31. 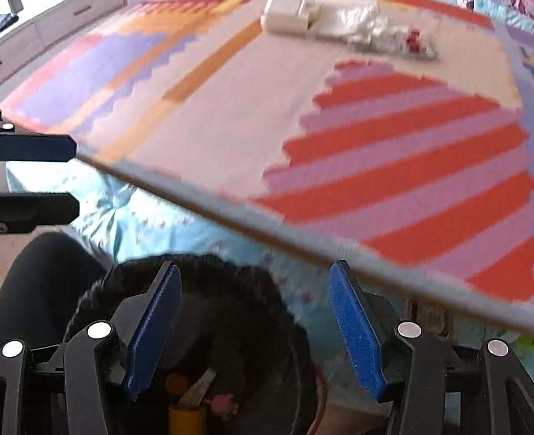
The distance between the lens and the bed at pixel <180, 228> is 49cm.
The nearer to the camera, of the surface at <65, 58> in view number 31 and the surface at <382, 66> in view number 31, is the surface at <382, 66> in view number 31.
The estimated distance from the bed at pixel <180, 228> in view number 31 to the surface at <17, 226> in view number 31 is 38cm.
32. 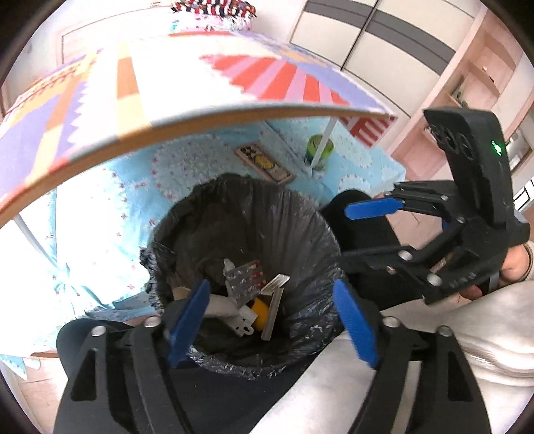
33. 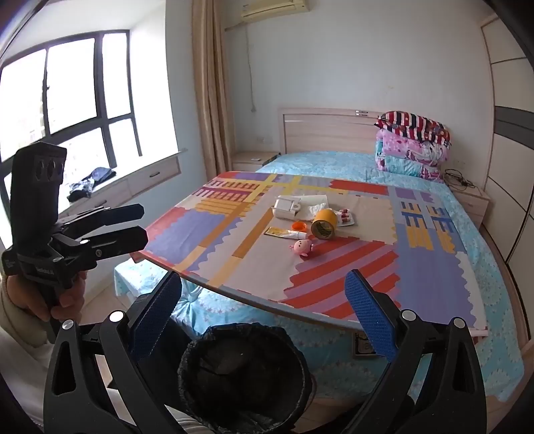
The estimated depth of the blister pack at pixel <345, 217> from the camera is 44cm.
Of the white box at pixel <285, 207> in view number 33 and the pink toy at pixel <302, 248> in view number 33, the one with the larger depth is the white box.
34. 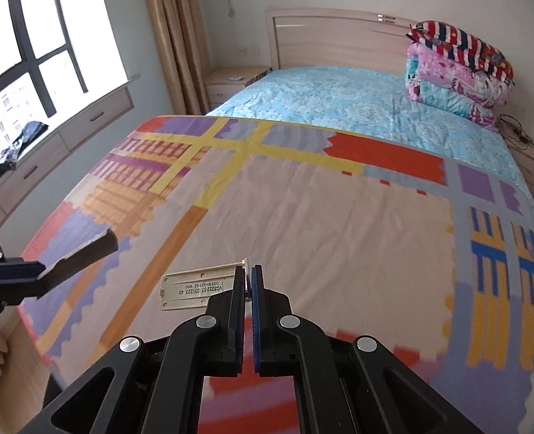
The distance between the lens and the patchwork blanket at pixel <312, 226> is 25cm.
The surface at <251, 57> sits 176cm from the camera.
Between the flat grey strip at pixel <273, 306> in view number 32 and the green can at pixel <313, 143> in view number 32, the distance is 42cm.
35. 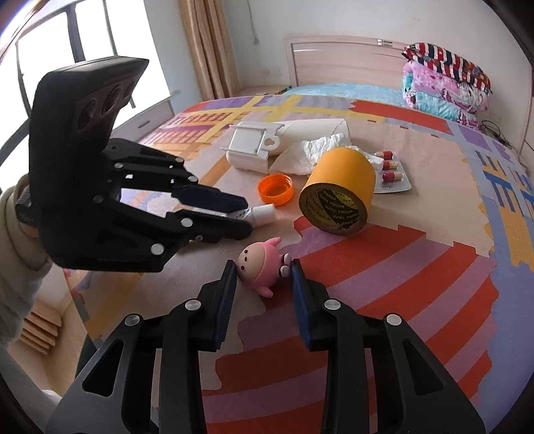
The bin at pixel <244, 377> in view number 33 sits 39cm from the camera.
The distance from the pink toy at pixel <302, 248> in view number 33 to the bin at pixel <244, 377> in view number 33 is 36cm.
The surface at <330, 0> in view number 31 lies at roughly 28cm from the camera.
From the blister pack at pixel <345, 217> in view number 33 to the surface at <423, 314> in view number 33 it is 27cm.
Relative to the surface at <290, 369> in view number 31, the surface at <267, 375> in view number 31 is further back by 6cm.
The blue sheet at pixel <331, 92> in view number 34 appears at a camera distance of 116cm.
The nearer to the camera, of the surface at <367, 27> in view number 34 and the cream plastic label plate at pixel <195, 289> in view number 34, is the cream plastic label plate at pixel <195, 289> in view number 34.
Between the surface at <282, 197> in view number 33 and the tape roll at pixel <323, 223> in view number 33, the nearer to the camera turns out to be the tape roll at pixel <323, 223> in view number 33.
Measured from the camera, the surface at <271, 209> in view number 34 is 27cm away.
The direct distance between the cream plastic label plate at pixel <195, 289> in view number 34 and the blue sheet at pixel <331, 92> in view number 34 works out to 131cm.
